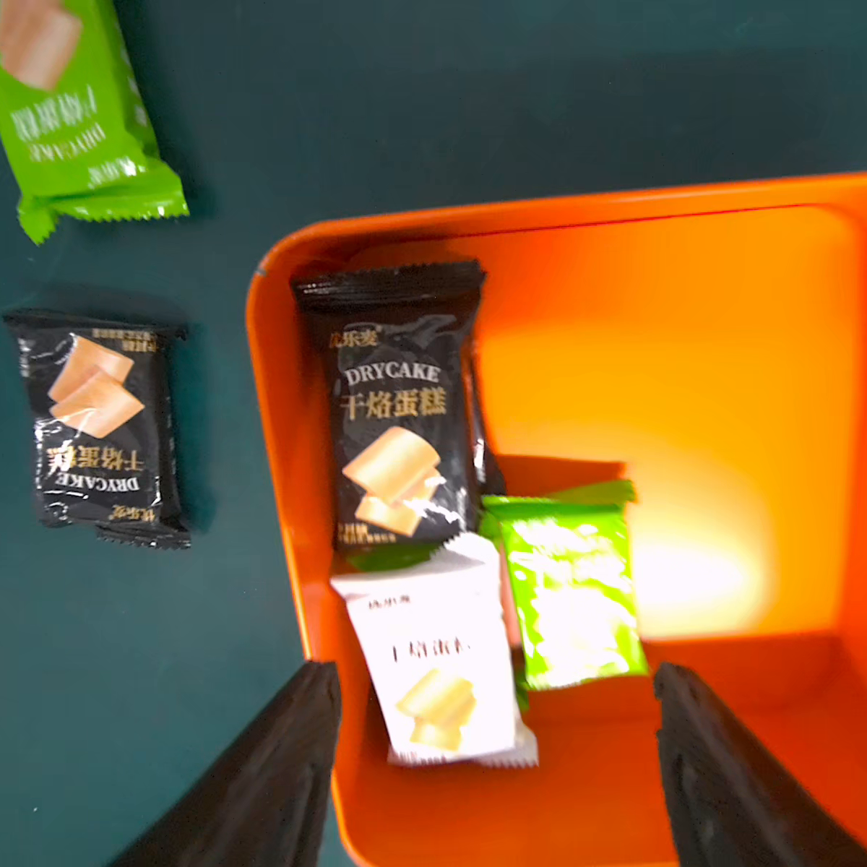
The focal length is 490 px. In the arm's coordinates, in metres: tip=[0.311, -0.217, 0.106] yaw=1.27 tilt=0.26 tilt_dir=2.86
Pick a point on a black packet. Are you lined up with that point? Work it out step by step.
Black packet: pixel (92, 365)
Where the gripper would land: (501, 537)
Error right in the picture ≈ -0.135 m
Error up in the picture ≈ 0.054 m
Picture right, in the arm's axes = (cos(yaw), sin(yaw)) = (cos(1.27), sin(1.27)) = (0.296, 0.955)
Picture up, in the arm's axes = (-sin(yaw), cos(yaw)) = (-0.955, 0.296)
Move = error right × picture right + error up × picture up = -0.135 × (0.296, 0.955) + 0.054 × (-0.955, 0.296) = (-0.092, -0.113) m
New position = tip + move = (0.311, -0.217) + (-0.092, -0.113) = (0.219, -0.330) m
Distance to move = √((-0.092)² + (-0.113)²) = 0.146 m
Lined up (within 0.02 m)? 0.146 ≥ 0.02, so no
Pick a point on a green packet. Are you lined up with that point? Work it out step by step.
Green packet: pixel (49, 55)
Where the gripper would land: (501, 537)
Error right in the picture ≈ -0.132 m
Error up in the picture ≈ 0.140 m
Picture right, in the arm's axes = (cos(yaw), sin(yaw)) = (cos(1.27), sin(1.27)) = (0.296, 0.955)
Picture up, in the arm's axes = (-sin(yaw), cos(yaw)) = (-0.955, 0.296)
Move = error right × picture right + error up × picture up = -0.132 × (0.296, 0.955) + 0.140 × (-0.955, 0.296) = (-0.173, -0.085) m
New position = tip + move = (0.311, -0.217) + (-0.173, -0.085) = (0.138, -0.302) m
Distance to move = √((-0.173)² + (-0.085)²) = 0.193 m
Lined up (within 0.02 m)? 0.193 ≥ 0.02, so no
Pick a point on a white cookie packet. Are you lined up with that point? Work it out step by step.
White cookie packet: pixel (425, 612)
Where the gripper would land: (501, 537)
Error right in the picture ≈ -0.024 m
Error up in the picture ≈ -0.018 m
Picture right, in the arm's axes = (cos(yaw), sin(yaw)) = (cos(1.27), sin(1.27)) = (0.296, 0.955)
Picture up, in the arm's axes = (-sin(yaw), cos(yaw)) = (-0.955, 0.296)
Move = error right × picture right + error up × picture up = -0.024 × (0.296, 0.955) + (-0.018) × (-0.955, 0.296) = (0.010, -0.028) m
New position = tip + move = (0.311, -0.217) + (0.010, -0.028) = (0.321, -0.245) m
Distance to move = √(0.010² + (-0.028)²) = 0.030 m
Lined up (within 0.02 m)? 0.030 ≥ 0.02, so no
